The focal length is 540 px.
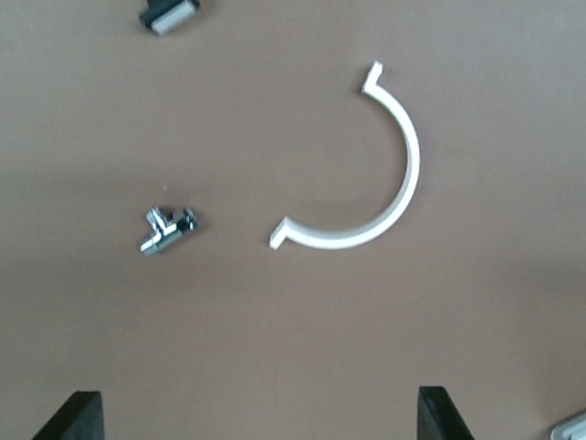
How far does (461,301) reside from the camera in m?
0.541

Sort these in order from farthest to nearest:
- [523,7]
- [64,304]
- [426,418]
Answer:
[64,304], [523,7], [426,418]

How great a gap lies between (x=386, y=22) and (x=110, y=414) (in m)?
0.489

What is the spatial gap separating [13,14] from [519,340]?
58.4 cm

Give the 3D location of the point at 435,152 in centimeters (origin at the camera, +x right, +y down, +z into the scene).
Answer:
(13.5, -6.4, 50.5)

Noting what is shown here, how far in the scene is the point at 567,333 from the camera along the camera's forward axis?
54.8 centimetres

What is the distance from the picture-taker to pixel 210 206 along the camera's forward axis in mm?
522

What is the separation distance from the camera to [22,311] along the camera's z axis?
1.813 ft

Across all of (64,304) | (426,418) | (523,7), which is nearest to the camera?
(426,418)

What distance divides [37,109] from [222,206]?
7.75 inches

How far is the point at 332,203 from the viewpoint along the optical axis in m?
0.519

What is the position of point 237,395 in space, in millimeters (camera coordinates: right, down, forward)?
(-58, 185, 572)

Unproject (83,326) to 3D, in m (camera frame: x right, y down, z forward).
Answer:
(-0.216, 0.109, 0.555)

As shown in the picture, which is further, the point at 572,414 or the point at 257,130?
the point at 572,414

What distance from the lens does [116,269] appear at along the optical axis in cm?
54.0

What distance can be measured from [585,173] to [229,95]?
0.348 metres

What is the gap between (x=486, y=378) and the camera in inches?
22.12

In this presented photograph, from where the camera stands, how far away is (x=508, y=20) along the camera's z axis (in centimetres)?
47.5

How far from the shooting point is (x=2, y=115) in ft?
1.654

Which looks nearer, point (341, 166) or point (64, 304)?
point (341, 166)

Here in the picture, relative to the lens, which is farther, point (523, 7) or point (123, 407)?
point (123, 407)

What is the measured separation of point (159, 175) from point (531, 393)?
44.5 centimetres

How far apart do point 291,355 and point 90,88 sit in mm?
330
